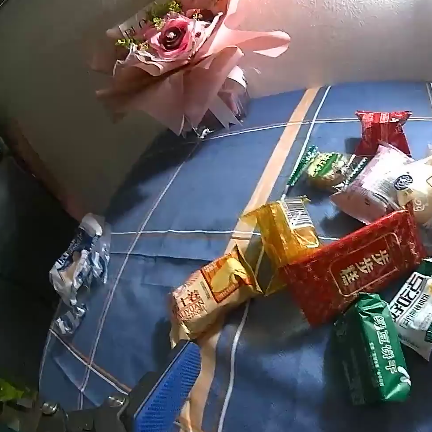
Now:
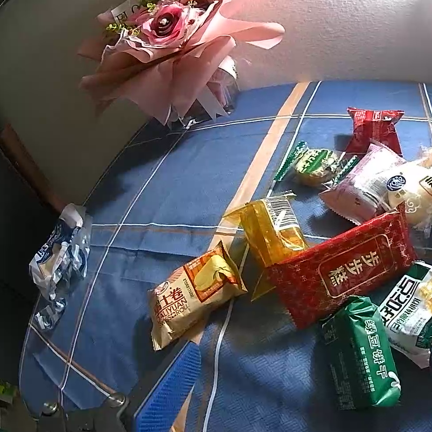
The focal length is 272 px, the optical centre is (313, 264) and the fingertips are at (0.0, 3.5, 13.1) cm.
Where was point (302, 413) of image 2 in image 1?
[315, 409]
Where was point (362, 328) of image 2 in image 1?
[371, 323]
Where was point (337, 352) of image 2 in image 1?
[348, 348]
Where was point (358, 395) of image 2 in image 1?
[368, 390]
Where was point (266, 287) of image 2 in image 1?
[279, 285]
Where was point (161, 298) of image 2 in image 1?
[179, 300]
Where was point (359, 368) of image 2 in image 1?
[369, 363]
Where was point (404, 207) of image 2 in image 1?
[412, 205]
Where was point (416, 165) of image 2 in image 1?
[423, 164]
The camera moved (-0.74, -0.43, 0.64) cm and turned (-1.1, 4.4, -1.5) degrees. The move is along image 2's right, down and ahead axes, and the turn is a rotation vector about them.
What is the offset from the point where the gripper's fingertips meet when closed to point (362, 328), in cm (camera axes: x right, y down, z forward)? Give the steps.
Same point in image 1: (371, 323)
Lens distortion: small
Corrected for the turn = (371, 323) rotated by (1.1, -4.4, 1.5) degrees = (348, 318)
Parallax in x = 348 - 362 = -14 px
Pixels from centre = 348 - 313 = 35 px
Depth = (focal length * move right - pixels from centre * move ahead) / parallax = (272 * (-0.74) - 35 * 0.64) / (-14) = (-201.28 - 22.4) / (-14) = -223.68 / (-14) = 16.0 cm
Right of the camera = (x - centre x) * depth / focal length = (362 - 313) * 16.0 / 272 = 2.9 cm
Down from the camera = (y - centre y) * depth / focal length = (328 - 264) * 16.0 / 272 = 3.8 cm
From the fingertips = (right, down, depth) - fingertips = (2.9, 3.8, 16.0) - (0.0, 3.5, 13.1) = (2.9, 0.3, 2.9) cm
If I closed now, would that point be between the fingertips? no
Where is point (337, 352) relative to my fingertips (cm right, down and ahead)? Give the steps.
Same point in image 1: (348, 348)
Lens distortion: small
Corrected for the turn = (348, 348) rotated by (1.1, -4.4, 1.5) degrees = (325, 342)
Parallax in x = 325 - 337 = -12 px
Pixels from centre = 325 - 313 = 12 px
Depth = (focal length * move right - pixels from centre * move ahead) / parallax = (272 * (-0.74) - 12 * 0.64) / (-12) = (-201.28 - 7.68) / (-12) = -208.96 / (-12) = 17.4 cm
Right of the camera: about 1.6 cm
Down from the camera: about 5.9 cm
From the fingertips = (right, down, depth) - fingertips = (1.6, 5.9, 17.4) - (0.0, 3.5, 13.1) = (1.6, 2.4, 4.3) cm
If I closed now, would that point be between the fingertips? no
